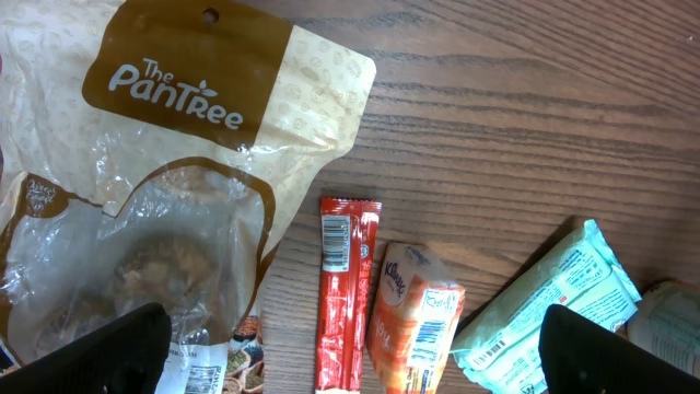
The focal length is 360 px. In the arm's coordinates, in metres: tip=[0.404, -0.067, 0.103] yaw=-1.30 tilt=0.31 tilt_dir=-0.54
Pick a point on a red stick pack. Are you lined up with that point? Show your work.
Red stick pack: pixel (348, 215)
Spot straight below the gripper: (304, 211)
Error right in the image ≈ 0.023 m
Error up in the image ≈ -0.001 m
Image right, in the arm's axes = (cos(yaw), sin(yaw)) = (cos(-1.30), sin(-1.30)) = (0.267, -0.964)
Image up, in the arm's axes = (-sin(yaw), cos(yaw)) = (0.964, 0.267)
Move = error right · image right + error up · image up = 0.023 · (0.267, -0.964) + (-0.001) · (0.964, 0.267) = (0.005, -0.022) m
Goal = tip + move = (0.404, -0.067) + (0.005, -0.022) = (0.409, -0.089) m
Length of the move = √(0.005² + (-0.022)²) = 0.023 m
Lined up (within 0.02 m)? 0.023 ≥ 0.02, so no
